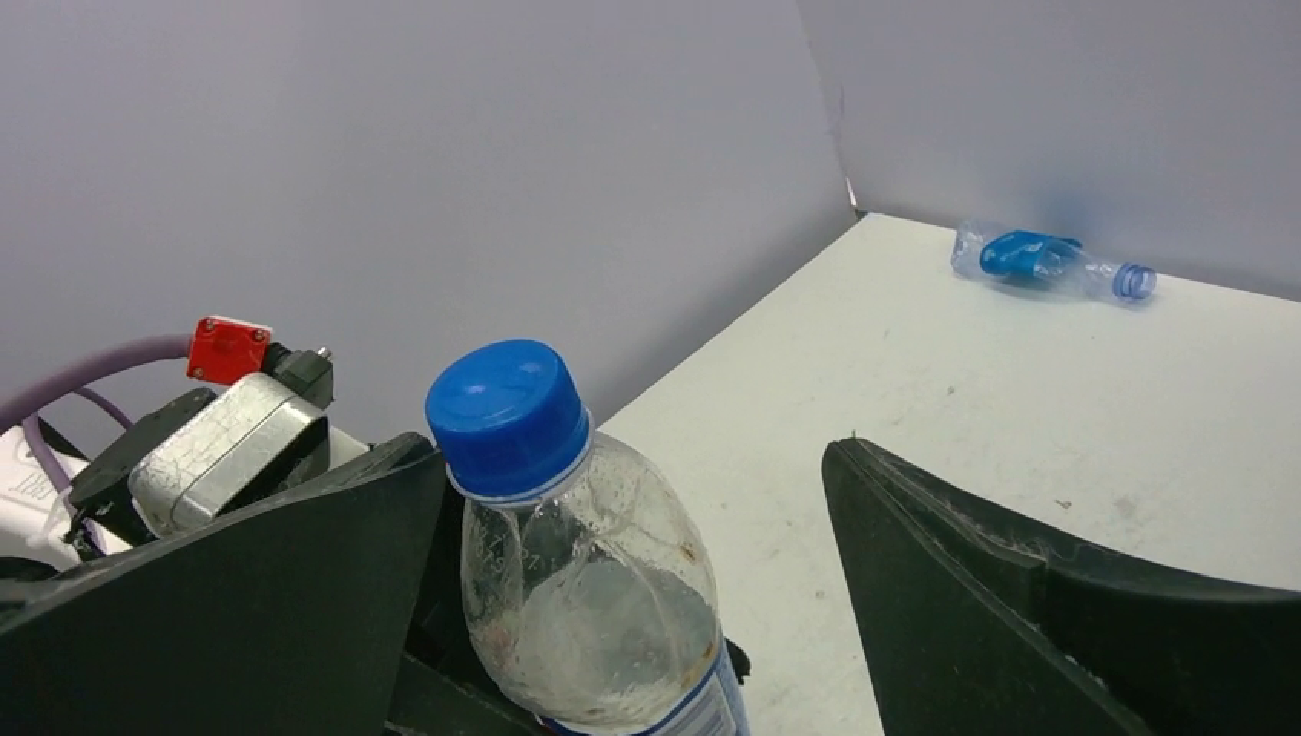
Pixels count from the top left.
Reading the picture as a north-up map, is the blue cap seen at (503, 405) further south than the bottle seen at (589, 591)?
A) yes B) no
B
Plotting raw top-origin pixel (x, y) centers on a standard y-up chart, which point sits nearer the chart's bottom, the blue cap seen at (503, 405) or the bottle seen at (589, 591)?
A) the blue cap B) the bottle
A
